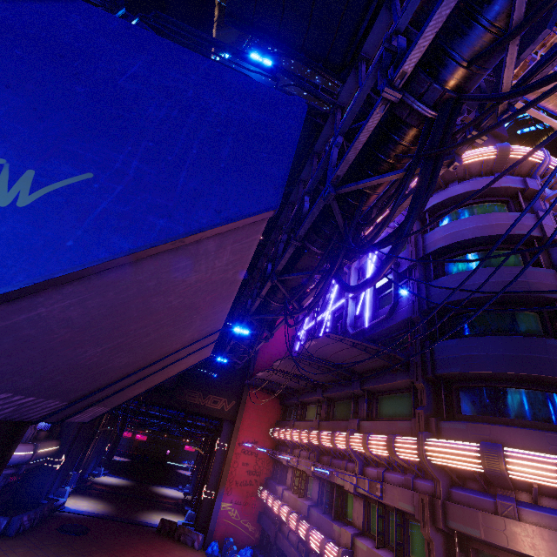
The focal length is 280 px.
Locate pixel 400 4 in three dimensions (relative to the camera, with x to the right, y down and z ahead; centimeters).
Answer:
(322, -721, 734)

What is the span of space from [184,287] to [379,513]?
14.4 m

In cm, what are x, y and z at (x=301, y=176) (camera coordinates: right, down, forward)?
(104, -459, 1251)

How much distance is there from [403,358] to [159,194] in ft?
41.0

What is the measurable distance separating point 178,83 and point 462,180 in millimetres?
15751

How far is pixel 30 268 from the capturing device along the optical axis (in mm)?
2535

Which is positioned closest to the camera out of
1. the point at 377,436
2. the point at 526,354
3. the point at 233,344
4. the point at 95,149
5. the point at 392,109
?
the point at 95,149

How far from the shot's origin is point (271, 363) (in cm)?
3002

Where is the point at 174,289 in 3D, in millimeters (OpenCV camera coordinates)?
(-1625, 170, 4352)

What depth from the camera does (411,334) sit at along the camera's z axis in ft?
44.2

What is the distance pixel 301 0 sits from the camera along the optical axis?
805 cm

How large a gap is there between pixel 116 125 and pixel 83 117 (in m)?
0.36

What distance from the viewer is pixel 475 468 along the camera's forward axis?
8422 millimetres

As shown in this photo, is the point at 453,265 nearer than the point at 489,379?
No

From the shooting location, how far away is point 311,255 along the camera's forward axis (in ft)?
33.1

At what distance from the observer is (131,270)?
326 cm

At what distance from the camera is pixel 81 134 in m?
3.34

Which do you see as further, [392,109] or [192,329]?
[192,329]

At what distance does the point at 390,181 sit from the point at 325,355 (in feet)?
33.6

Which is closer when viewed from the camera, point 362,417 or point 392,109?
point 392,109

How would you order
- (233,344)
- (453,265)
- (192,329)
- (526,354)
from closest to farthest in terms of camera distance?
(192,329), (526,354), (453,265), (233,344)

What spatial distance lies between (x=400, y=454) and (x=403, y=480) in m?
1.35

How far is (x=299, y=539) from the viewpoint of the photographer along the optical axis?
1591 centimetres
